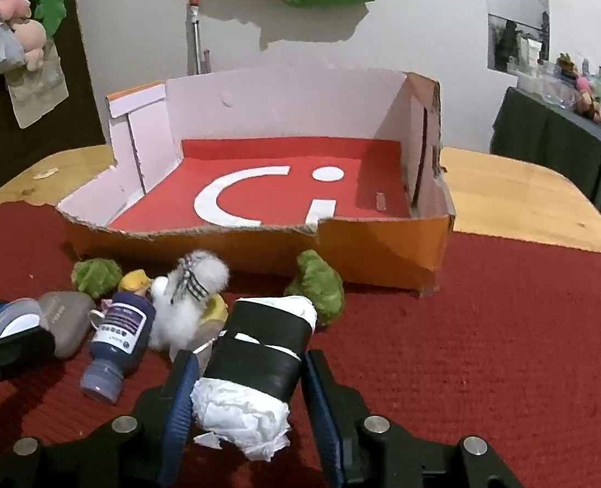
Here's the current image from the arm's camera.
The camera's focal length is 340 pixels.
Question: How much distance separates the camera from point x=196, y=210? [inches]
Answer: 11.3 inches

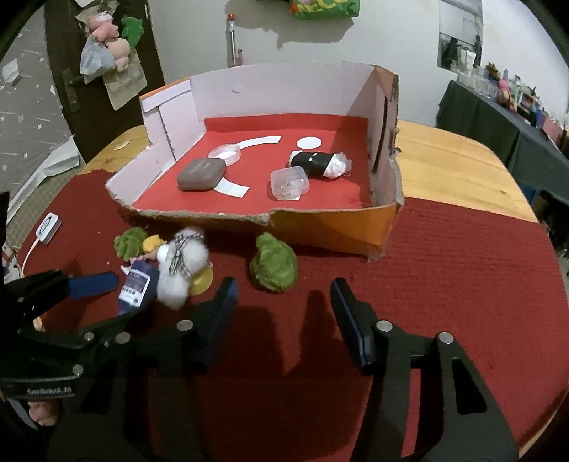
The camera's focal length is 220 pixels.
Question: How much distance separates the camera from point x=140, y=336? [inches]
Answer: 4.9 inches

